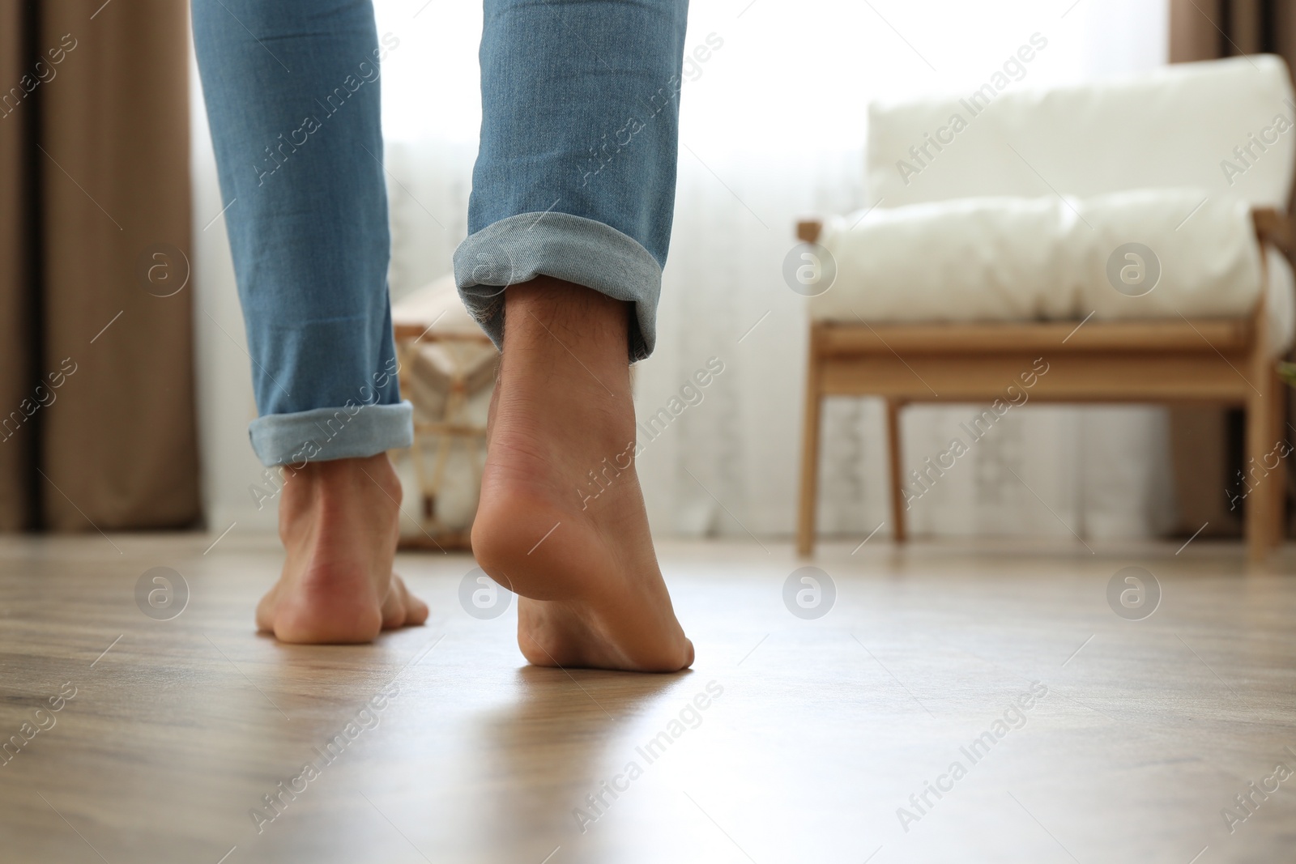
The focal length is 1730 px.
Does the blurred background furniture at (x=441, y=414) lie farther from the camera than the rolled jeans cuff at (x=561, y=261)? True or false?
True
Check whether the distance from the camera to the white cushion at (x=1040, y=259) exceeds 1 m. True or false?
True
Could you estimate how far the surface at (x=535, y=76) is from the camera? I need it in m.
Around 1.1 m
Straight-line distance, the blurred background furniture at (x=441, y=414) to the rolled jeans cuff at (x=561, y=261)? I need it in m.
Around 1.5 m
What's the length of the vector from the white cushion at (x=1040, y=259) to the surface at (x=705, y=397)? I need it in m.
Around 1.0 m
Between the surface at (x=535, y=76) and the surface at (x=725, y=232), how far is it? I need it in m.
Around 2.0 m
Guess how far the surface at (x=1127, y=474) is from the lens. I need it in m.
Around 3.1 m
